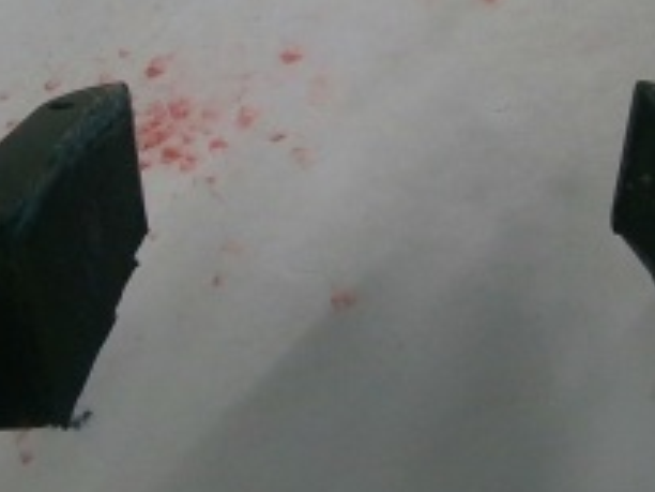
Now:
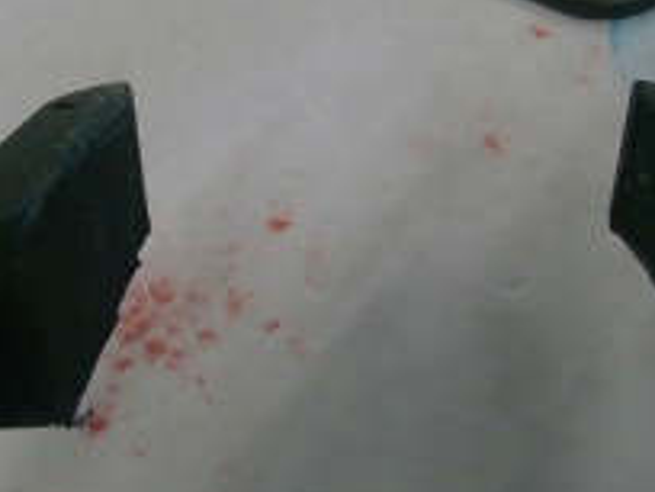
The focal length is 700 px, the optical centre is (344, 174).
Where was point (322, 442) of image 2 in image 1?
[317, 230]
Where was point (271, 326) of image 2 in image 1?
[277, 139]
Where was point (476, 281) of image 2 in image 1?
[465, 106]
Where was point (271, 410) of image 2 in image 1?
[273, 205]
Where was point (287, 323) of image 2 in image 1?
[292, 137]
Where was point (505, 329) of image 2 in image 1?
[488, 144]
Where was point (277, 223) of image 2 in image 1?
[288, 57]
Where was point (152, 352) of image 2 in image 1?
[168, 159]
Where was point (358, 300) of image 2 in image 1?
[357, 120]
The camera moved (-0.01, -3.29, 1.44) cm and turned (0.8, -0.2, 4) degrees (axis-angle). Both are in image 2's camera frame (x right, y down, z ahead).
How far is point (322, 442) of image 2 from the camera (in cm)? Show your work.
In image 1: (317, 230)
Lens distortion: small
Corrected for the turn = (317, 230) rotated by (-0.8, 0.2, -4) degrees = (324, 241)
Disparity in y = 241 - 442 = -201 px
Pixels from centre = 241 - 174 = 67 px
Depth = (focal length * move down - pixels from centre * move ahead) / disparity = (700 * (-3.29) - 67 * 1.44) / (-201) = (-2303 - 96.48) / (-201) = -2399.48 / (-201) = 11.9 cm
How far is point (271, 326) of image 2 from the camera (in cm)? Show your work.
In image 1: (277, 139)
Lens distortion: small
Corrected for the turn = (277, 139) rotated by (-0.8, 0.2, -4) degrees = (278, 153)
Disparity in y = 153 - 326 = -173 px
Pixels from centre = 153 - 174 = -21 px
Depth = (focal length * move down - pixels from centre * move ahead) / disparity = (700 * (-3.29) - (-21) * 1.44) / (-173) = (-2303 - (-30.24)) / (-173) = -2272.76 / (-173) = 13.1 cm
